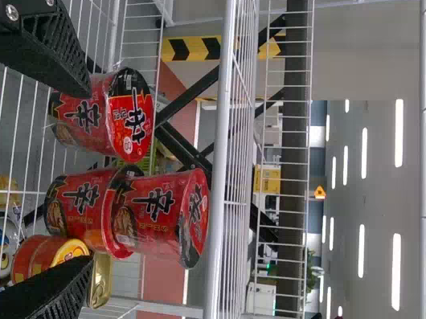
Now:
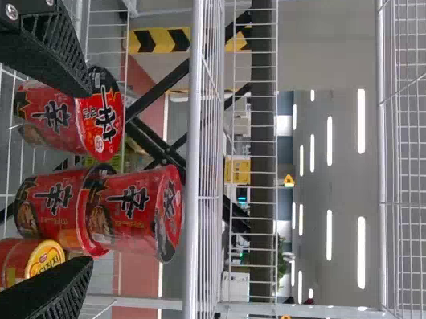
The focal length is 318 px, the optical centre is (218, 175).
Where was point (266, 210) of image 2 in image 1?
[296, 219]
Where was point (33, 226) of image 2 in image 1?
[60, 224]
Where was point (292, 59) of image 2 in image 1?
[326, 68]
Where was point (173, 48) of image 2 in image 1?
[206, 56]
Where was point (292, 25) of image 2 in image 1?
[328, 32]
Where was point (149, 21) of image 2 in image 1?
[184, 30]
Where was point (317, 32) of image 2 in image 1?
[354, 40]
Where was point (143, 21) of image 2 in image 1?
[178, 30]
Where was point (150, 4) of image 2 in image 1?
[186, 13]
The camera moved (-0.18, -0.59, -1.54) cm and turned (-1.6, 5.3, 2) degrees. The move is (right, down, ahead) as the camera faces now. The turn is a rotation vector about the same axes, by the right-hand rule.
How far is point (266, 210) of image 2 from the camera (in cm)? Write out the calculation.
Match in image 1: (296, 219)
Lens distortion: small
Corrected for the turn = (296, 219) rotated by (1.6, -5.3, -2) degrees = (267, 207)
Disparity in y = 207 − 210 = -3 px, too small to triangulate
Estimated depth ≈ 57.4 cm
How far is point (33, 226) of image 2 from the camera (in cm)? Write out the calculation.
Match in image 1: (60, 224)
Lens distortion: small
Corrected for the turn = (60, 224) rotated by (1.6, -5.3, -2) degrees = (24, 224)
Disparity in x = 24 − 33 = -9 px, too small to triangulate
Estimated depth ≈ 44.9 cm
